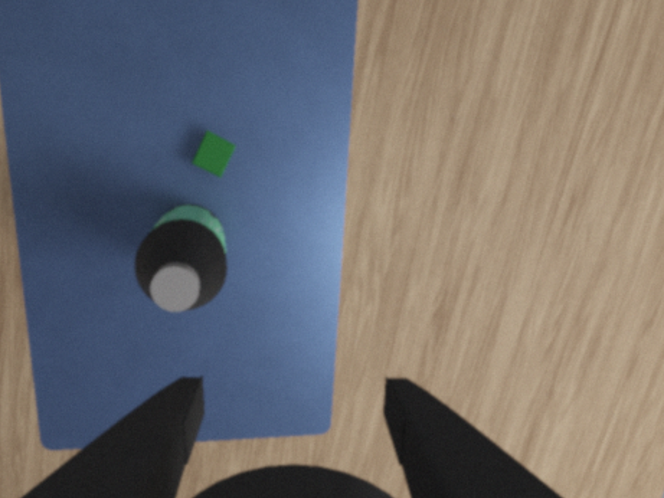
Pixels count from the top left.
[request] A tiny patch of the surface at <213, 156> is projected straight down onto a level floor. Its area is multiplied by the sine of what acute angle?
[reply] Roughly 90°.
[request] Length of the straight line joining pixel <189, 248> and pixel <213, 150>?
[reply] Roughly 16.0 cm.
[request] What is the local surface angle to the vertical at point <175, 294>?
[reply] Roughly 90°.
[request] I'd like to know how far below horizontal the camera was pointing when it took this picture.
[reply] Roughly 73°.
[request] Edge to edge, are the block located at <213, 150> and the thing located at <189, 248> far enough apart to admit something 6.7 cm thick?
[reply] No.
